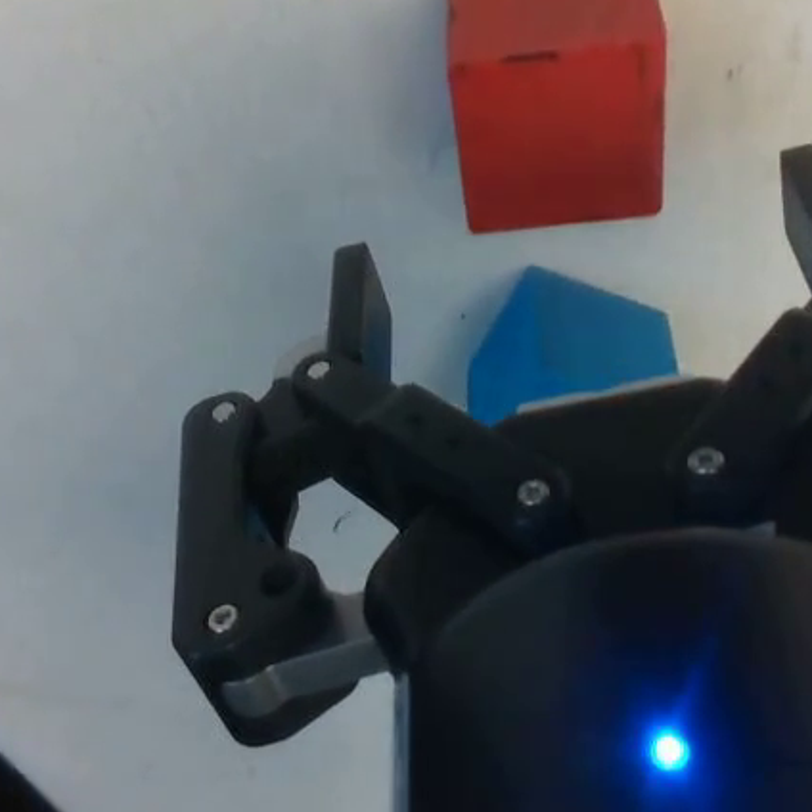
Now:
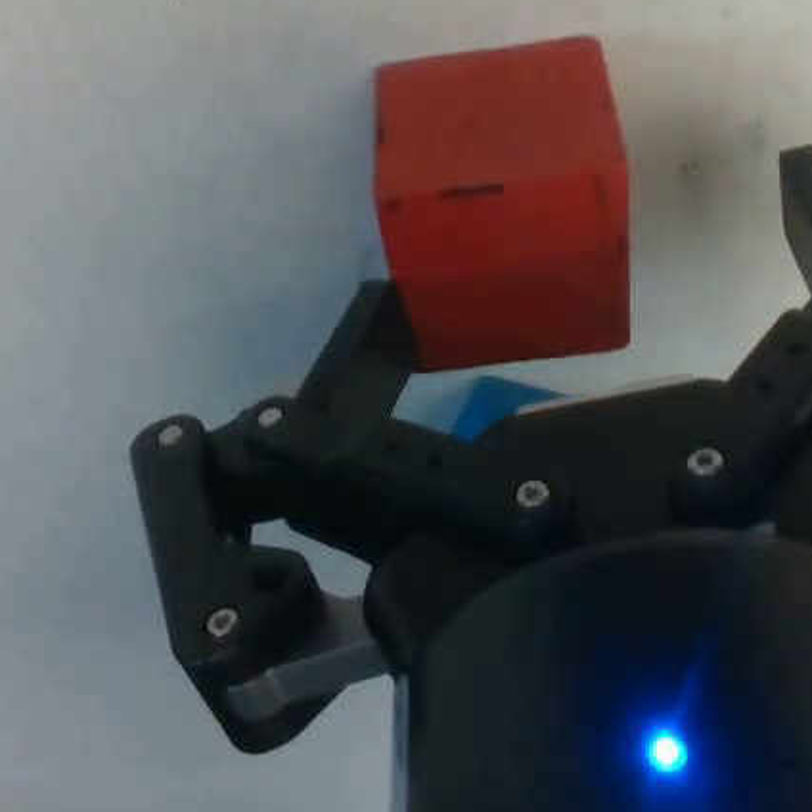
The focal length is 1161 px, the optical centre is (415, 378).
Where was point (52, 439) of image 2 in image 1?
[135, 303]
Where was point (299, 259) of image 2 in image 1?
[378, 140]
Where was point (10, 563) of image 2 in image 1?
[79, 427]
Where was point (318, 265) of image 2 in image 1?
[394, 147]
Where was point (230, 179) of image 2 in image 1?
[326, 58]
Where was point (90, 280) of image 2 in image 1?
[191, 147]
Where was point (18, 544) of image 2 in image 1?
[89, 407]
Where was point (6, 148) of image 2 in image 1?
[134, 14]
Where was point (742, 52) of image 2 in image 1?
out of view
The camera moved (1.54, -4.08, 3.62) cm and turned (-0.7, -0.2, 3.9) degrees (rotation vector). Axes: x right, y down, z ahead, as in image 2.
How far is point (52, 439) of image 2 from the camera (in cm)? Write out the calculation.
Same point in image 1: (135, 303)
Lens distortion: small
Corrected for the turn = (135, 303) rotated by (0.7, 0.2, -3.9) degrees = (134, 308)
Shift in y = 308 - 439 = -131 px
Pixels from centre = 308 - 378 = -70 px
Depth = (focal length * move down - pixels from centre * move ahead) / shift = (1161 * (-4.08) - (-70) * 3.62) / (-131) = (-4736.88 - (-253.4)) / (-131) = -4483.48 / (-131) = 34.2 cm
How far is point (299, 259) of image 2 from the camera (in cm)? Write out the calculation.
Same point in image 1: (378, 140)
Lens distortion: small
Corrected for the turn = (378, 140) rotated by (0.7, 0.2, -3.9) degrees = (365, 128)
Shift in y = 128 - 259 = -131 px
Pixels from centre = 128 - 378 = -250 px
Depth = (focal length * move down - pixels from centre * move ahead) / shift = (1161 * (-4.08) - (-250) * 3.62) / (-131) = (-4736.88 - (-905)) / (-131) = -3831.88 / (-131) = 29.3 cm
